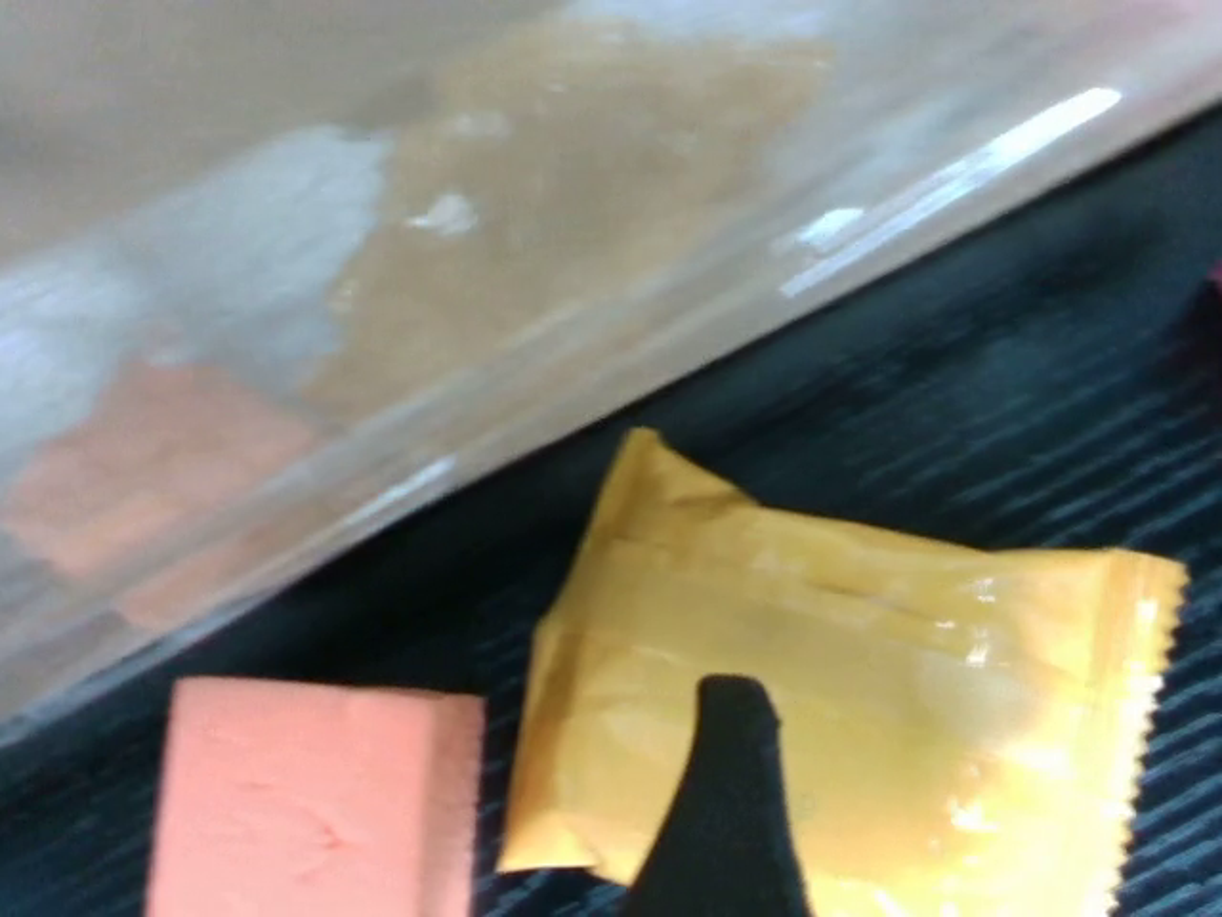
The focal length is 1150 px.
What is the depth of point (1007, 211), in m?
0.208
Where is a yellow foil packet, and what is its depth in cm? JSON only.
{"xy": [961, 692], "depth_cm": 16.9}
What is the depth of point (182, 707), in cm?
16.6
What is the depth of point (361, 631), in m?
0.199
